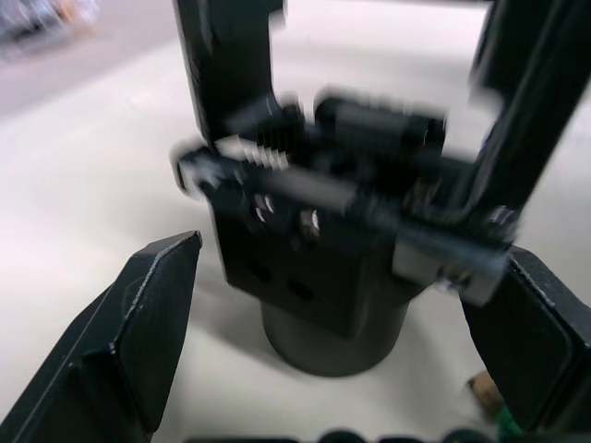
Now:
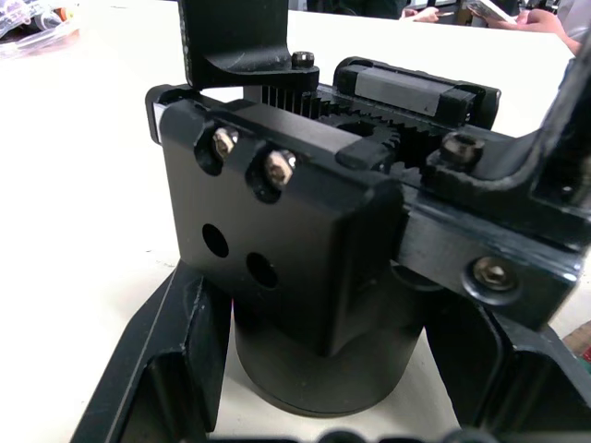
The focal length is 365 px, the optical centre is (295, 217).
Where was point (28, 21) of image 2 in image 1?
[27, 23]
